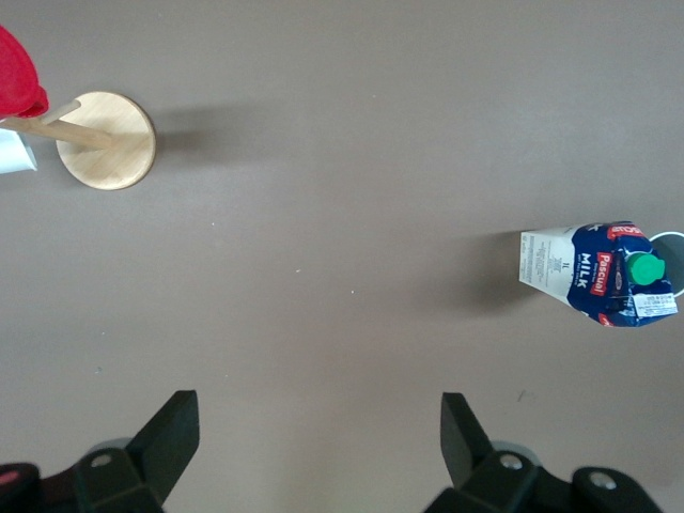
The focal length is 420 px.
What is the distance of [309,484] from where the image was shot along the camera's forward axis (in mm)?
638

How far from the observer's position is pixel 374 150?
55.8 centimetres

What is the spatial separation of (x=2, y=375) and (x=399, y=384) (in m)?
0.579

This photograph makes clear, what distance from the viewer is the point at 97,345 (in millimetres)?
595

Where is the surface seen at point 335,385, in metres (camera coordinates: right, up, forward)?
(-0.015, -0.183, 0.611)

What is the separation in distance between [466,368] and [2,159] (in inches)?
24.36

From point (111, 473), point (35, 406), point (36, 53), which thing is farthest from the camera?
point (35, 406)

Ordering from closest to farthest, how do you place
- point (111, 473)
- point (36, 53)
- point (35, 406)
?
point (111, 473)
point (36, 53)
point (35, 406)

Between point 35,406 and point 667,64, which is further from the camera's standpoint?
point 35,406

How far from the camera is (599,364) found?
61.5 cm

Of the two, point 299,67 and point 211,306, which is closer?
point 299,67

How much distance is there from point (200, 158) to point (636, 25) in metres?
0.603

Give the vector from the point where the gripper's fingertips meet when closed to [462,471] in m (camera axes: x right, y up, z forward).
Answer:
(0.046, -0.002, -0.040)

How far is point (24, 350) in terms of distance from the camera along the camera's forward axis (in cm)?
59.4

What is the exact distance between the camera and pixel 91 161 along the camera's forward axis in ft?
1.780

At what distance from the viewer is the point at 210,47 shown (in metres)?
0.534

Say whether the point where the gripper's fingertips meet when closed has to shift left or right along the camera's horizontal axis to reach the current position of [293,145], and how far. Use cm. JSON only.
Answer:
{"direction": "left", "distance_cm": 5.9}

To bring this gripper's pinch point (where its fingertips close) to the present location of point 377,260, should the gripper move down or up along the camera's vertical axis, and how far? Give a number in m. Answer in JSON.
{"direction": "up", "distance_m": 0.063}

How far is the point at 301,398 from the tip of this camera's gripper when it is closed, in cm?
47.4

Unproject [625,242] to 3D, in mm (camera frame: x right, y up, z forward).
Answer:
(276, 19, 405)

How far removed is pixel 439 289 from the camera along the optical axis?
23.24 inches

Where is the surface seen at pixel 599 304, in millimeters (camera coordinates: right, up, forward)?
(270, -46, 438)

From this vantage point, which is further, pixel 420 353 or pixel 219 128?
pixel 420 353

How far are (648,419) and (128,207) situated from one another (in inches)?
32.60

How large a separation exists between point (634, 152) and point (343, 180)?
1.322 ft

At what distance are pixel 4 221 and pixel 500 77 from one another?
70.2 centimetres

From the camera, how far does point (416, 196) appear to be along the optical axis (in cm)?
56.9
